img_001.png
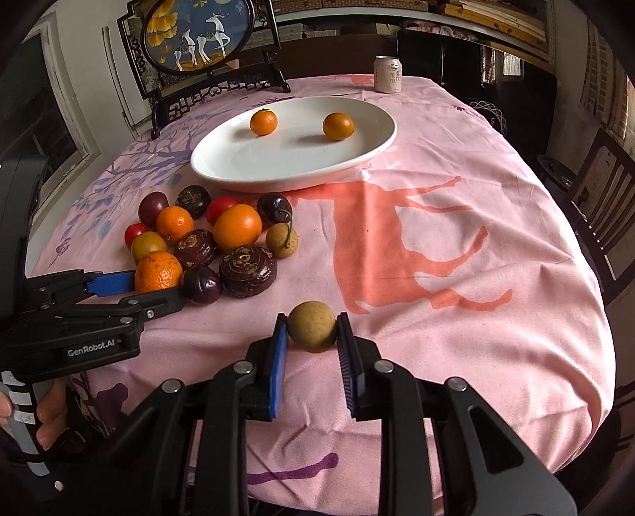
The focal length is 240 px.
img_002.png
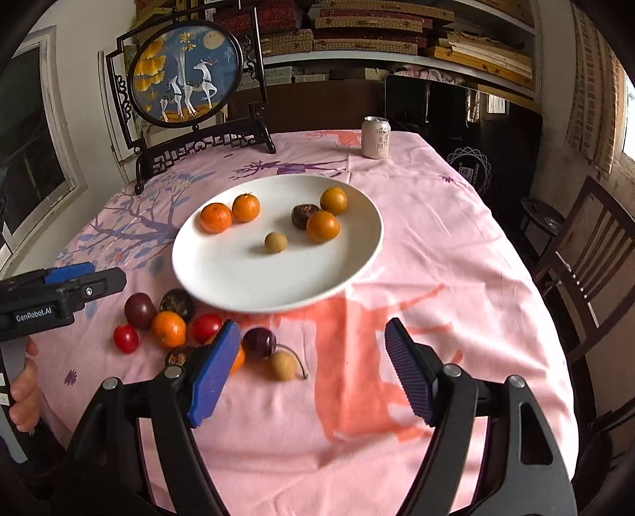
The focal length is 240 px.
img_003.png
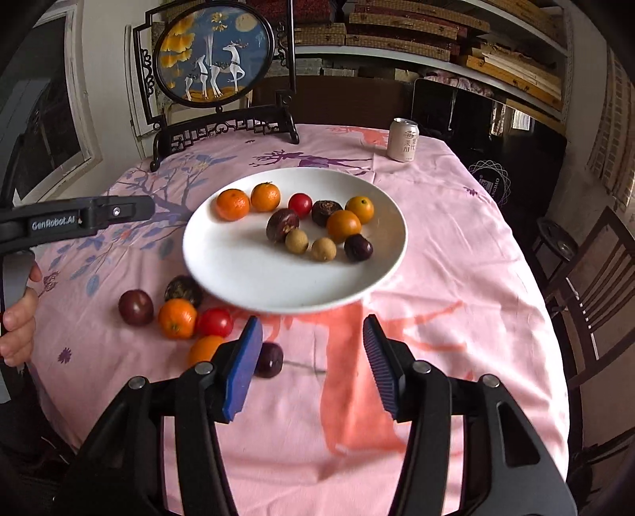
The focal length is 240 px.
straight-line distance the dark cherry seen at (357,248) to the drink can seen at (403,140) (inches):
13.5
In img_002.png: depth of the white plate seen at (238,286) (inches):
10.0
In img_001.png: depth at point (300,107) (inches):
13.5
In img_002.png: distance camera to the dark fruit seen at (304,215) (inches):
11.9
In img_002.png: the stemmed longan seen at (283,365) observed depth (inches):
6.9
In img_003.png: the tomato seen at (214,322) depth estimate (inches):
7.4
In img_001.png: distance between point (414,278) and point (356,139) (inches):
8.0
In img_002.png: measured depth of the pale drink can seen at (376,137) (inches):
18.4
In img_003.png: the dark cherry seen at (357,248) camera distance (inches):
9.6
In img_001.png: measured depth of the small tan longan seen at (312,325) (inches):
4.4
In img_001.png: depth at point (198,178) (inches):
11.2
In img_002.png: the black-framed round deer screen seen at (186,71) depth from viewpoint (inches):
16.2
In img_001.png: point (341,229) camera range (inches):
7.7
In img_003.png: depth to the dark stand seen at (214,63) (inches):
16.4
